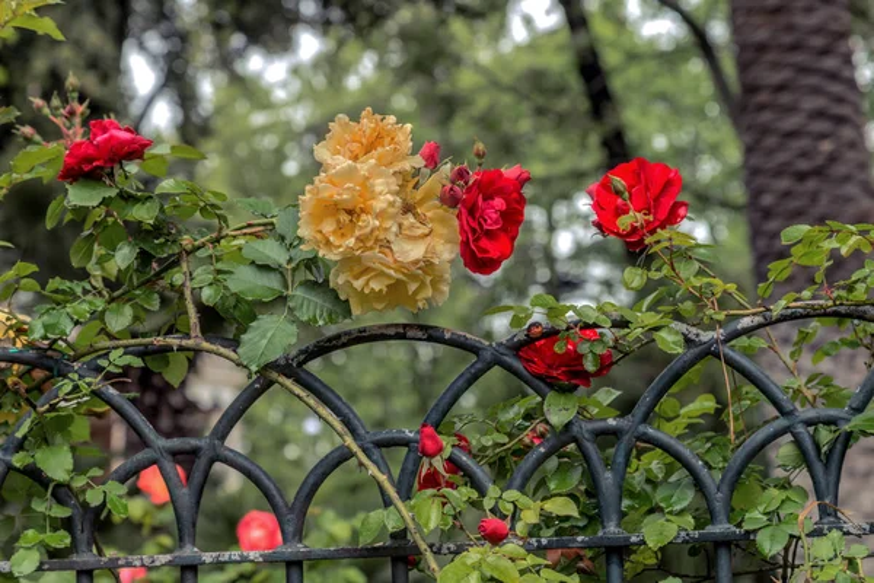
larger in reality the yellow rose cluster or the yellow rose seen at (389, 283) = yellow rose cluster
the red rose seen at (490, 220) long side (cm) = 8.1
the yellow rose cluster measured width (cm) = 11.0
